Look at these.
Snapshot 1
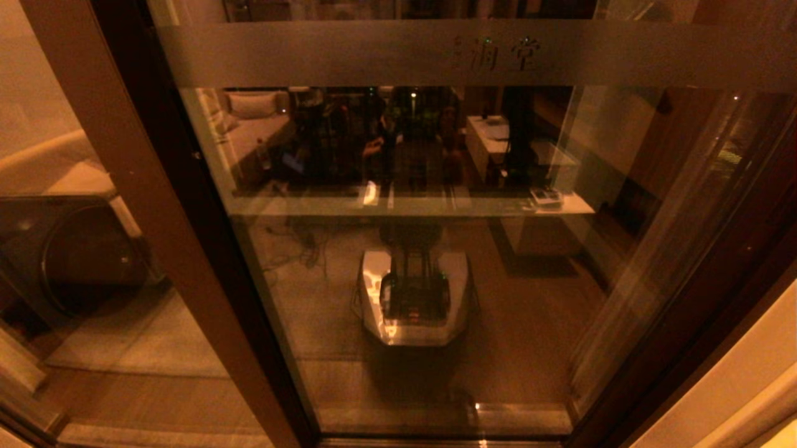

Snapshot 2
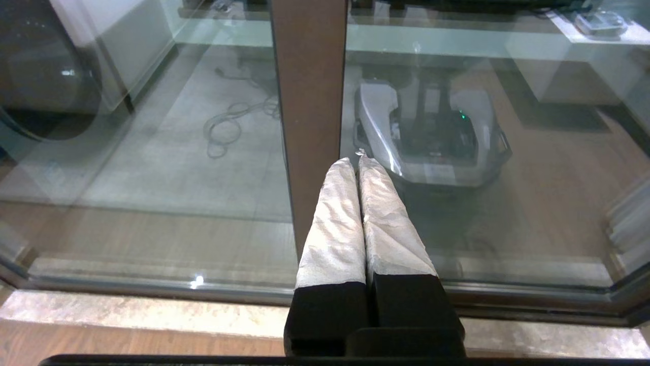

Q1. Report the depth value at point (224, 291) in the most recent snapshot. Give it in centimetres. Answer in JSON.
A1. {"answer_cm": 73.3}

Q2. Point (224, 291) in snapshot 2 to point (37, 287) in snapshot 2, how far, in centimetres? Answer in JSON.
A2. {"answer_cm": 44.6}

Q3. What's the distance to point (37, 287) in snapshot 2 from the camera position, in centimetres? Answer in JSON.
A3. {"answer_cm": 76.5}

